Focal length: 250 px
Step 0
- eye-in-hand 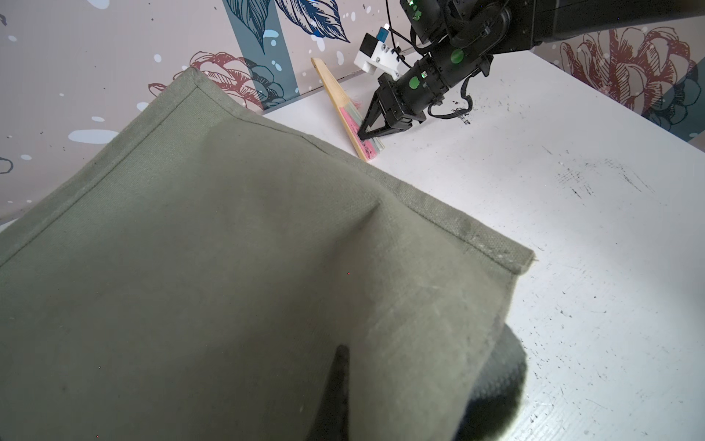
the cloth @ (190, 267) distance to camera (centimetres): 13.3
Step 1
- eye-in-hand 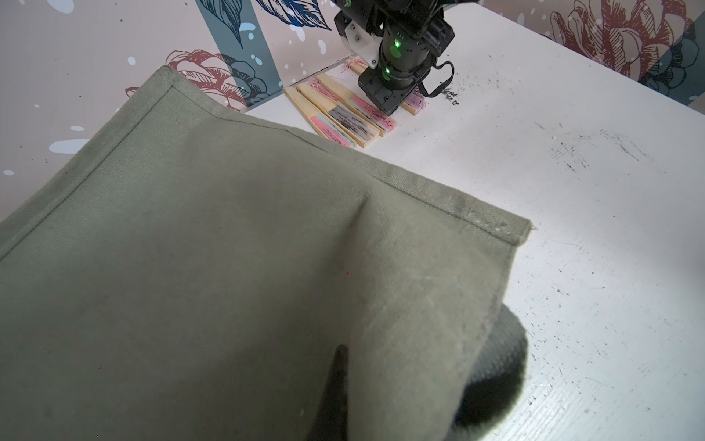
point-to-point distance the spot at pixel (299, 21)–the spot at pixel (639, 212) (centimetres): 62.2
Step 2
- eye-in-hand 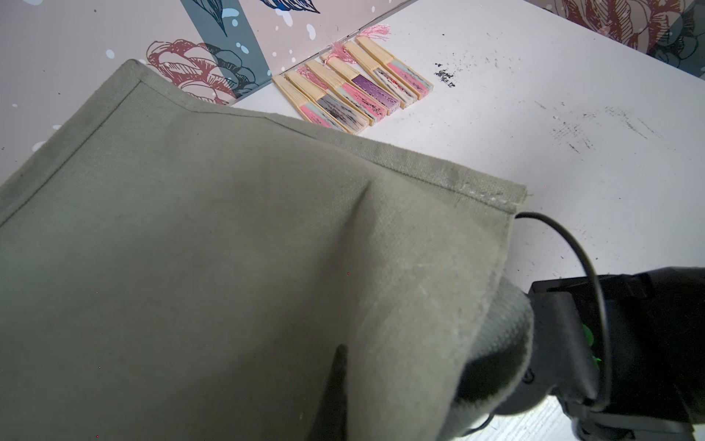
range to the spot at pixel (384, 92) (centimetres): 42.4
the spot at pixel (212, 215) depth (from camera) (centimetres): 14.9
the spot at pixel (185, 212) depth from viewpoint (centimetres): 15.2
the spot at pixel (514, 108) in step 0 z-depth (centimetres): 49.9
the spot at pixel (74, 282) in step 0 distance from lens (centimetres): 13.4
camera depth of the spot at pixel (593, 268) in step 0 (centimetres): 33.9
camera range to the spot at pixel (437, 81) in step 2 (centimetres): 43.8
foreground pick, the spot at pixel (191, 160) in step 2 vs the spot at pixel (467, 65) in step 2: spot at pixel (191, 160) in step 2
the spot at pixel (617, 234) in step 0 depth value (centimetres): 36.2
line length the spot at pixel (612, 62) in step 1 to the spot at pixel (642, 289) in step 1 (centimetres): 47.8
